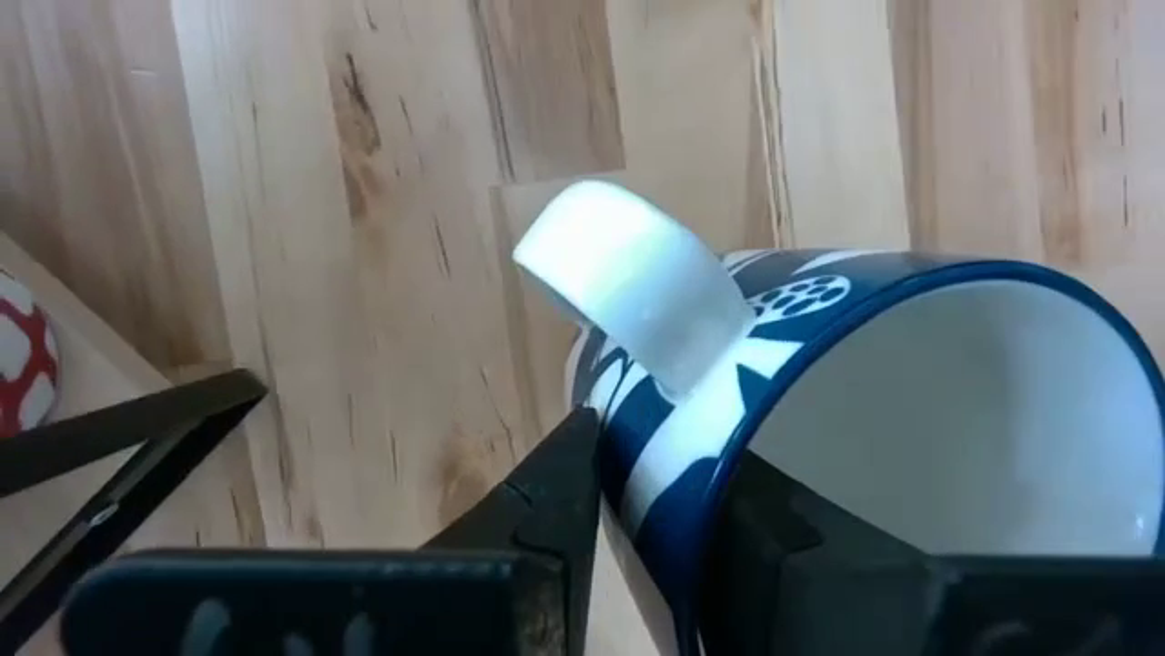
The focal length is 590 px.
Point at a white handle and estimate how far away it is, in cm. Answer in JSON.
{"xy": [627, 274], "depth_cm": 8.5}
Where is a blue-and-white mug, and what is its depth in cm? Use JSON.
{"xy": [911, 420], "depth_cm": 12.2}
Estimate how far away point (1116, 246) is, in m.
0.19
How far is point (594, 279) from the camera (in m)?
0.09
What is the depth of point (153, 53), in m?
0.18
